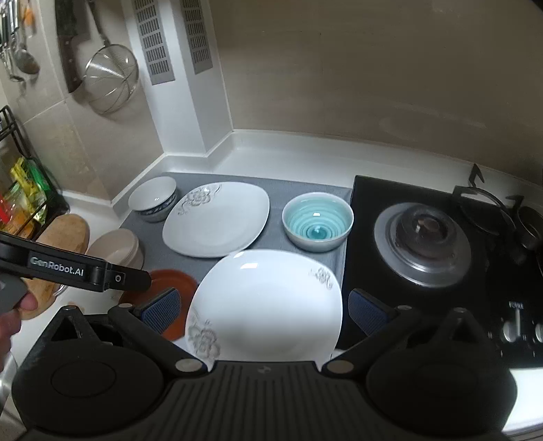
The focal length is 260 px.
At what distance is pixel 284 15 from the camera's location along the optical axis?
44.9 centimetres

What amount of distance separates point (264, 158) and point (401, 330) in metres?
0.649

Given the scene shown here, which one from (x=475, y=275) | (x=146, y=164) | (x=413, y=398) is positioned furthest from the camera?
(x=146, y=164)

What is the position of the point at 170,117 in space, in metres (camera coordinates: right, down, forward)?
(-0.256, -0.266, 0.585)

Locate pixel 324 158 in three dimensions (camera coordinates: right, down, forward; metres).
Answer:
(0.139, -0.165, 0.657)

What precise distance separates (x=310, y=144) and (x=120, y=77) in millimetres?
498

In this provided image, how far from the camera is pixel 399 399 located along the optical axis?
4.0 cm

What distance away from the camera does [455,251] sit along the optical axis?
1.243ft

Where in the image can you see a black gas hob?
(423, 246)

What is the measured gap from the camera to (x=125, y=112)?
1.671ft

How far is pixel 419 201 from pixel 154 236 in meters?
0.576

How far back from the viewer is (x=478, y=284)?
33.2cm

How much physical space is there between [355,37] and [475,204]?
46.7 centimetres

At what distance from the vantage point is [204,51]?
20.38 inches

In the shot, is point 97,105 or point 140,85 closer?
point 97,105

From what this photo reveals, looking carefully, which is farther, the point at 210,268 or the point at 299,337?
the point at 210,268

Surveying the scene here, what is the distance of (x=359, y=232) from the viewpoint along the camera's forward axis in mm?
453

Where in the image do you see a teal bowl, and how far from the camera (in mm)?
(317, 220), 473 mm

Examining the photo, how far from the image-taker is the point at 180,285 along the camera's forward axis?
39.7cm

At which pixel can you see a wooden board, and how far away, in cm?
(66,229), 54.7 cm
